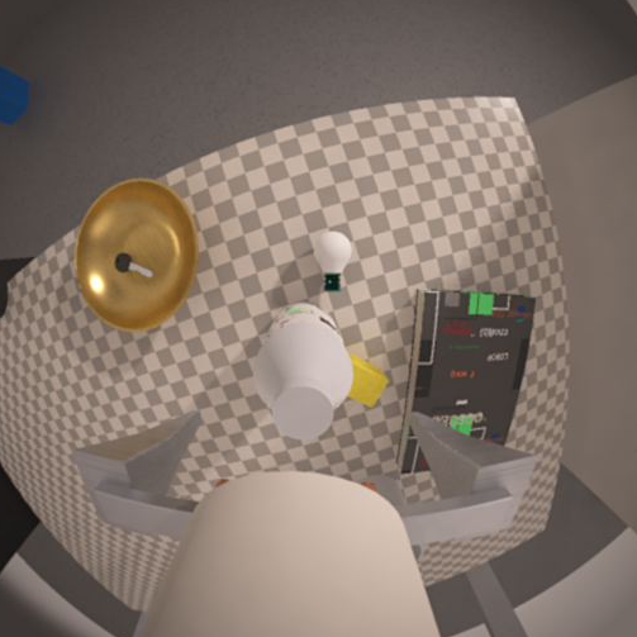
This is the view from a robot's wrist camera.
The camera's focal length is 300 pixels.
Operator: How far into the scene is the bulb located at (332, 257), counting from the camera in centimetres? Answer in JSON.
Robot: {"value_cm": 25.7}
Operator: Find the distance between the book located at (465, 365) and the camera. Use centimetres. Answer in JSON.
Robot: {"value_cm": 29.3}
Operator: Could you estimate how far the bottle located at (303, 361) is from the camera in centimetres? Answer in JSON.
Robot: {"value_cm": 16.4}
